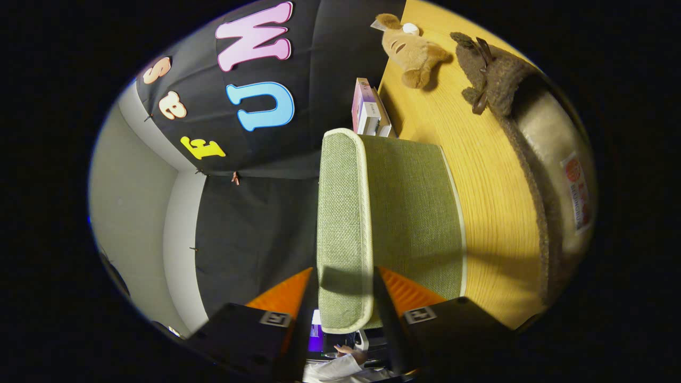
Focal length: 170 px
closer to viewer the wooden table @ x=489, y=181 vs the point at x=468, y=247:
the wooden table @ x=489, y=181
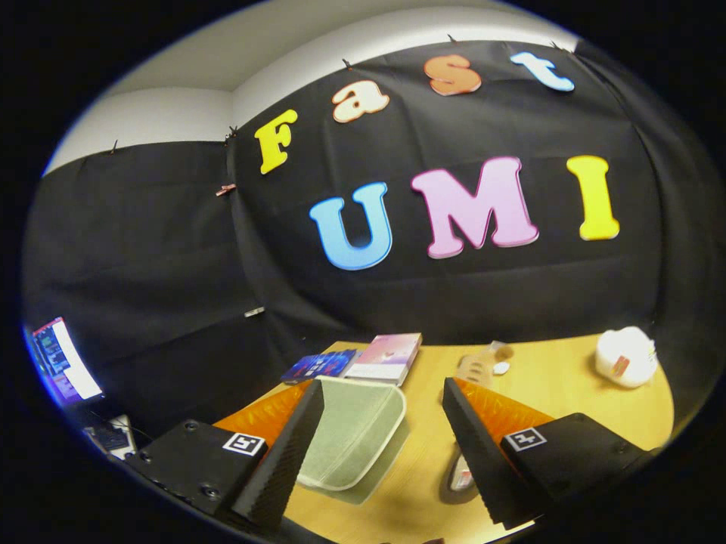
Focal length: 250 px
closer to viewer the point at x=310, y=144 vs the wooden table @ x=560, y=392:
the wooden table @ x=560, y=392
